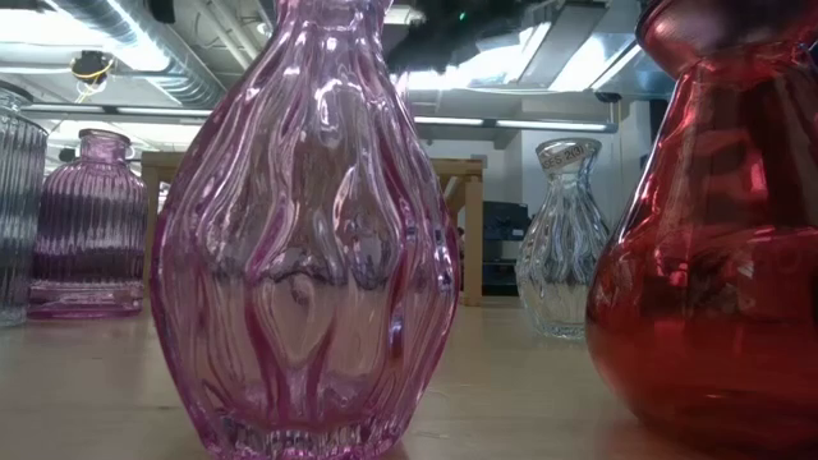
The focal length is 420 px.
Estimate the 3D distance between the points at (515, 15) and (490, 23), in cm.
3.8
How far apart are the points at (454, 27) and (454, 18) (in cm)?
1.2
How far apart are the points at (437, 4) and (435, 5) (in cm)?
0.5
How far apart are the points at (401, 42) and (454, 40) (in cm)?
7.8
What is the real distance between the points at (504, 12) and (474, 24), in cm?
4.9
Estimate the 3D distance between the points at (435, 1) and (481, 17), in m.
0.095
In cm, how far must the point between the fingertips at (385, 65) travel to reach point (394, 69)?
1.6
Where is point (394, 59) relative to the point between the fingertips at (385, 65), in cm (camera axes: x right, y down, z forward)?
1.5, -0.2, -2.0
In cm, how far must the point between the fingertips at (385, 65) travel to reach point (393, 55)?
2.5
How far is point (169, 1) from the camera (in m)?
0.487
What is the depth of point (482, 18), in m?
0.613
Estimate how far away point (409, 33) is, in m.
0.616
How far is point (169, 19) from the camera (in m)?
0.500
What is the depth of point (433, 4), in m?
0.549
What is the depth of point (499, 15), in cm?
61.8
